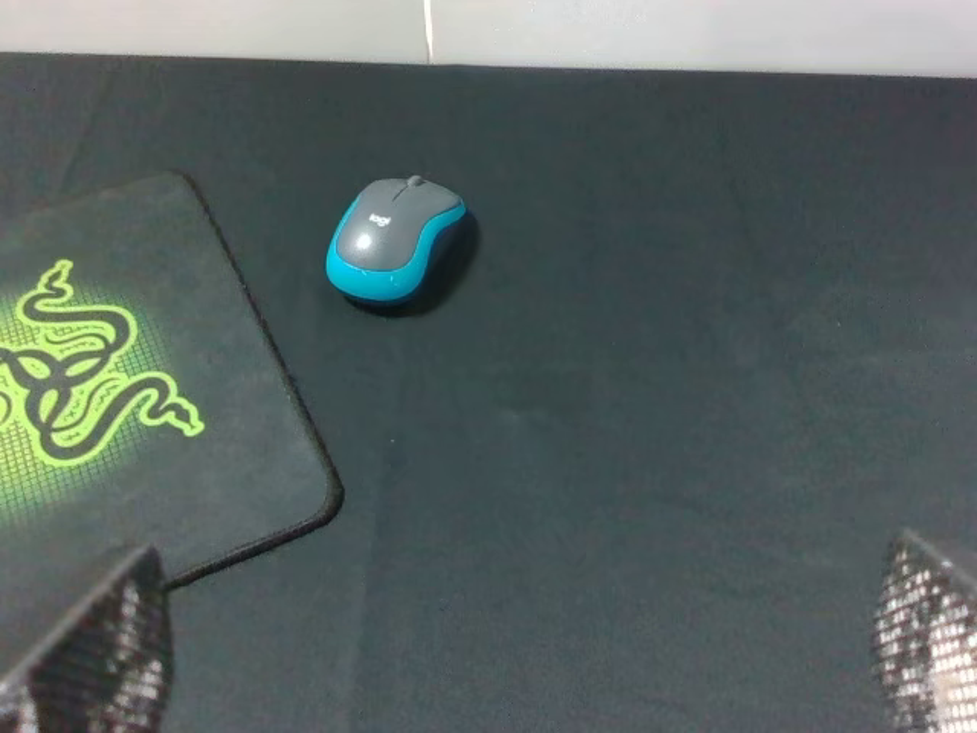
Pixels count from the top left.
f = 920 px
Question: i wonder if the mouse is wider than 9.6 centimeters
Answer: no

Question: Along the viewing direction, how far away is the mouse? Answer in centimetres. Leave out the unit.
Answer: 48.7

